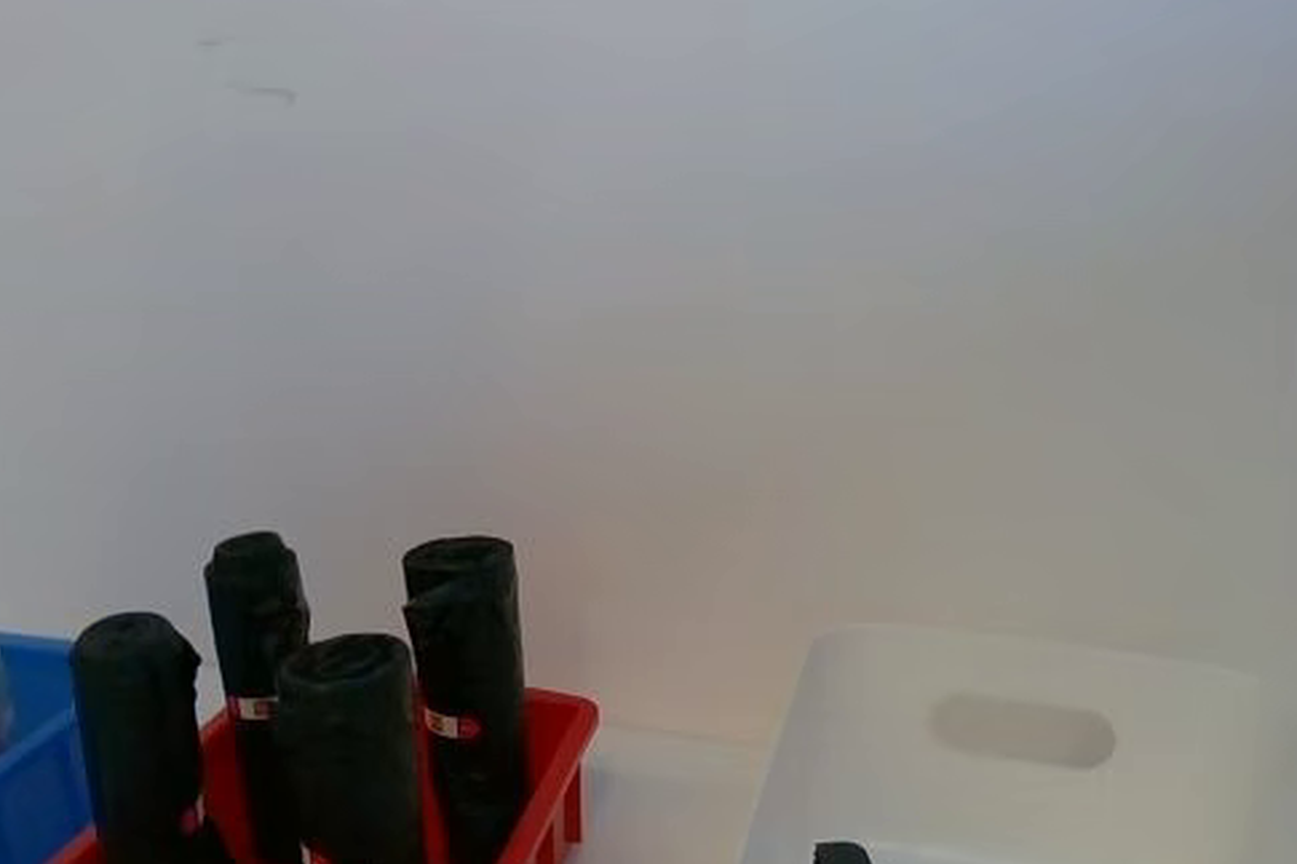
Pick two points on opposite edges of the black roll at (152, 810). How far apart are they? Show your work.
Actual size ≈ 3.6 cm
Edge pixels: (97, 820), (199, 802)
Size in pixels = sqrt((199 - 97)^2 + (820 - 802)^2) = 104 px
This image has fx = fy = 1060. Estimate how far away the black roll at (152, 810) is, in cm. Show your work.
Distance = focal length * actual size / size in pixels = 1060 * 3.6 / 104 = 36.7 cm
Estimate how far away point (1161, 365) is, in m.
0.47
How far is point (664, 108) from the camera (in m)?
0.49
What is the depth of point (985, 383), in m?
0.50
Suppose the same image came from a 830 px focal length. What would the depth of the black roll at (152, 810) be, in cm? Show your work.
Distance = focal length * actual size / size in pixels = 830 * 3.6 / 104 = 28.7 cm
